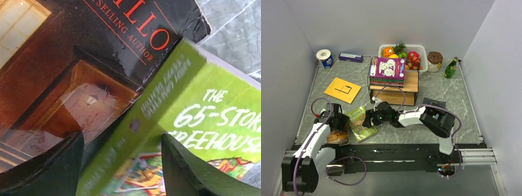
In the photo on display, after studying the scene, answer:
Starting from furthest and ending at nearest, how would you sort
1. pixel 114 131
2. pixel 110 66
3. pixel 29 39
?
pixel 114 131, pixel 110 66, pixel 29 39

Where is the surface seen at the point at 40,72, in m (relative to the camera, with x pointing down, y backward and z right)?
(-0.012, -0.117, -0.041)

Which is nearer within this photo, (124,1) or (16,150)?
(124,1)

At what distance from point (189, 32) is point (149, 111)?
48 mm

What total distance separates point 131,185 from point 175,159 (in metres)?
0.080

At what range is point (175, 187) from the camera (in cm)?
10.0

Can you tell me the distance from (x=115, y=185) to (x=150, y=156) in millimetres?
31

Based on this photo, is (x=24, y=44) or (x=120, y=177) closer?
(x=24, y=44)

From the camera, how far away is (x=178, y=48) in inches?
5.35

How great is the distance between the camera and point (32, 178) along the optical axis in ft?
0.259

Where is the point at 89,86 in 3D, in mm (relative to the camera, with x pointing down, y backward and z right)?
(-6, -131, -21)

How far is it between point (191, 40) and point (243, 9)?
0.051 m

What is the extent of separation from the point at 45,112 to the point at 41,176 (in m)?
0.053

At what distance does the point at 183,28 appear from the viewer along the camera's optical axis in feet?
0.433

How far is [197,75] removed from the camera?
0.422ft

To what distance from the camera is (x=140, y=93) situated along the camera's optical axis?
0.147 metres

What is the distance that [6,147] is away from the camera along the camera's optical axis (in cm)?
13.4

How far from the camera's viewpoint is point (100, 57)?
4.88 inches

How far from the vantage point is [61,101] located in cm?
13.0

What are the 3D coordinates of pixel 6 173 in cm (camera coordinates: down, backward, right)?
(2.6, -8.4, -4.2)

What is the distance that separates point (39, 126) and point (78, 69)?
1.51 inches

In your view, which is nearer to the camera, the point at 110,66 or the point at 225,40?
the point at 110,66

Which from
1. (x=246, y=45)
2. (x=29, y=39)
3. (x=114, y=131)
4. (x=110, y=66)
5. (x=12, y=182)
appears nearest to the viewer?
(x=12, y=182)
